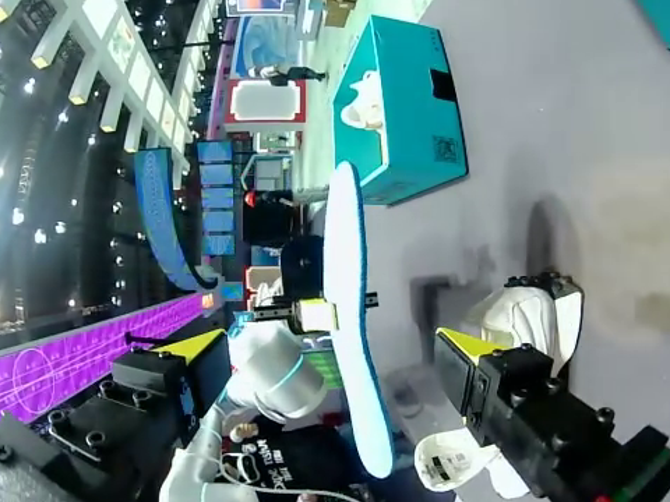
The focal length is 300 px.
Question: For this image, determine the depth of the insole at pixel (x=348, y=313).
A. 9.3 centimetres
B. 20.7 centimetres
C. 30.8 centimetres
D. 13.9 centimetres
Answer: B

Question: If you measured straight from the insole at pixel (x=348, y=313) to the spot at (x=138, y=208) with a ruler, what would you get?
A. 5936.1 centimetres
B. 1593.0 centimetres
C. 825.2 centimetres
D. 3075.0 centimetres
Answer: C

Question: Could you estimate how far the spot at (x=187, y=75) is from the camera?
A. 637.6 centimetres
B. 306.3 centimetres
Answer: A

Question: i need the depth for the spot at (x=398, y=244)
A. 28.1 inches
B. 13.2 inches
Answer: A

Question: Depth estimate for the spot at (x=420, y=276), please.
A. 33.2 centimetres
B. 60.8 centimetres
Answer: B

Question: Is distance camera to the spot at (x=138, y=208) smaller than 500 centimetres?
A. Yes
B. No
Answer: B

